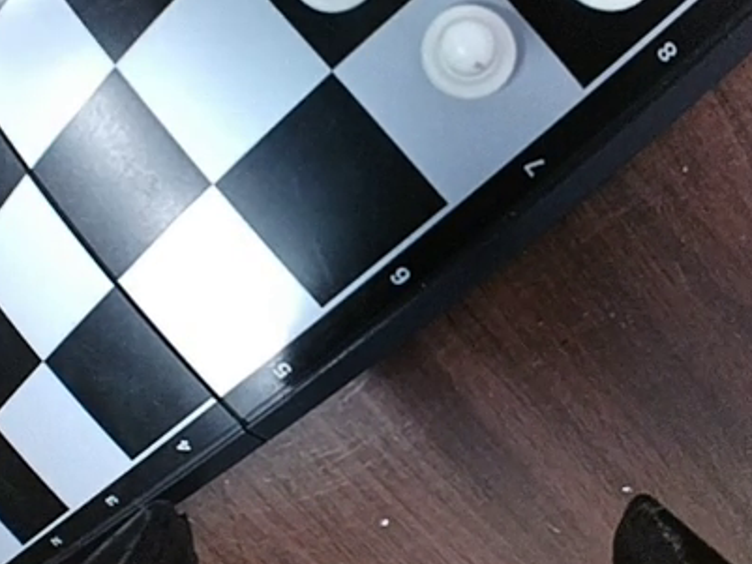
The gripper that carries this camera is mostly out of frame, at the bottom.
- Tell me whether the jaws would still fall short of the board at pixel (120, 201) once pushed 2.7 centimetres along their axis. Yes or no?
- Yes.
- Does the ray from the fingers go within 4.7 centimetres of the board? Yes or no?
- No.
